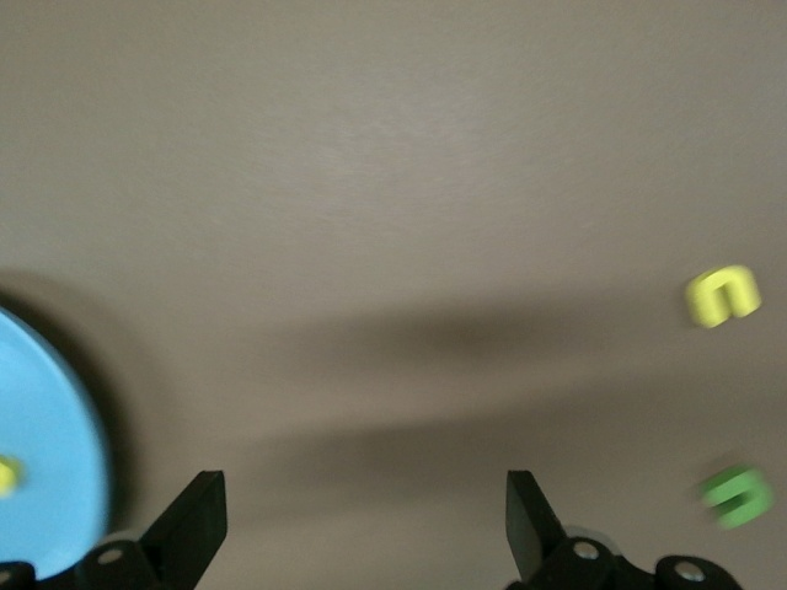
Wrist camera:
<question>The blue plate at (55, 513) - up or down from the tool axis in the wrist image?</question>
<answer>down</answer>
<question>To grab the blue plate at (55, 513), do I steer left or right?</question>
<answer>left</answer>
<question>Along the gripper's forward direction, how far do the fingertips have left to the blue plate at (55, 513)? (in inches)</question>
<answer>3.1</answer>
